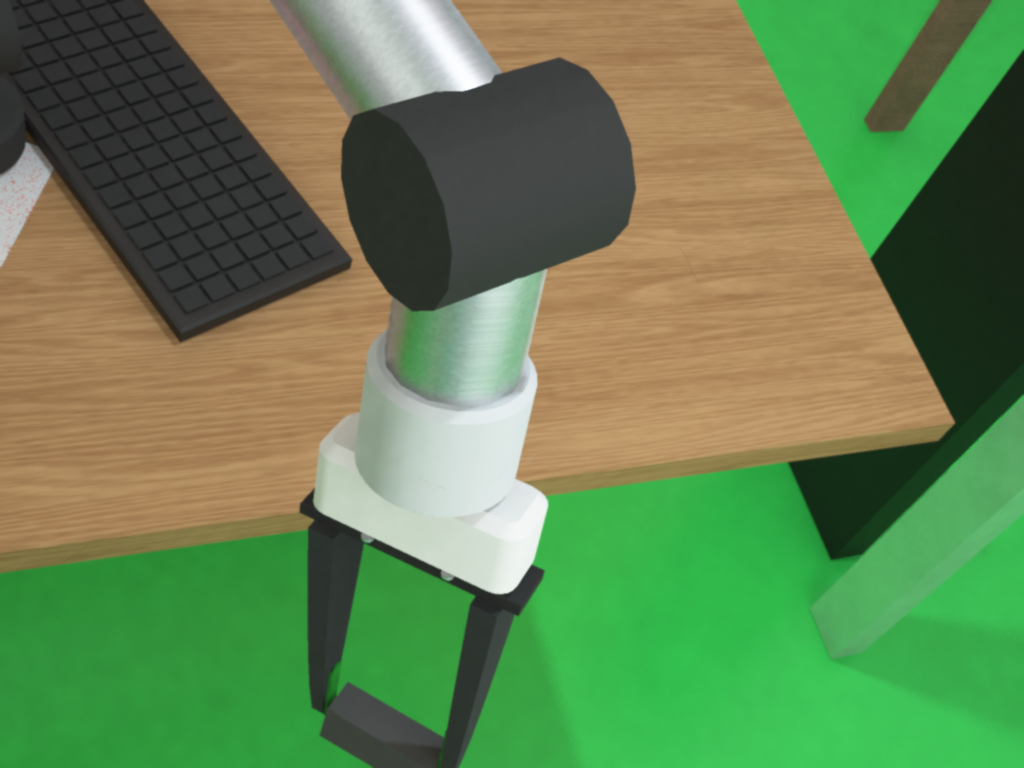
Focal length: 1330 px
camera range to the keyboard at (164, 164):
89.6 cm.
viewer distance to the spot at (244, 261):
86.6 cm.
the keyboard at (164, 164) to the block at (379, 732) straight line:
47.5 cm.
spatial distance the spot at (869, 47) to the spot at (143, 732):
186.3 cm.
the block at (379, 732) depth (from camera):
57.0 cm.
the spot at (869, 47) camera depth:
258.0 cm.
